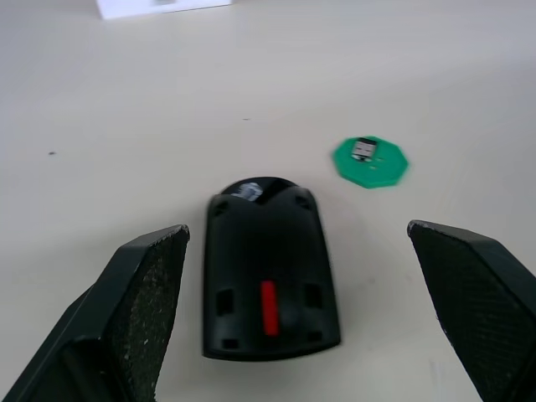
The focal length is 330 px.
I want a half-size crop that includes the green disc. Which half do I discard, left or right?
left
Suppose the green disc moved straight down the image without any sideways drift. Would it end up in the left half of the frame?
no
